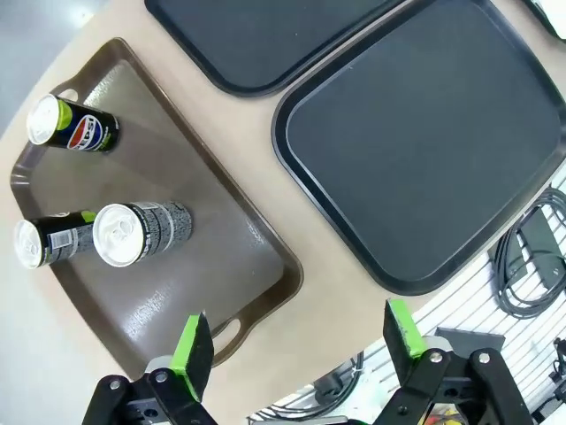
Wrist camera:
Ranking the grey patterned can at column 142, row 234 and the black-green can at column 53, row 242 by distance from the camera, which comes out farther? The black-green can
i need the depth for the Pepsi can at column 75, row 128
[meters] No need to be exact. 0.27 metres
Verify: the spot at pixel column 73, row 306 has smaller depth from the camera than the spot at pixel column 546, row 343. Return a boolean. True
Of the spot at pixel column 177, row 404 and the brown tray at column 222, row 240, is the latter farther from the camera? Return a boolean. True
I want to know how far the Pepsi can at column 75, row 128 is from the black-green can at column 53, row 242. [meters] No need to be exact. 0.12 metres
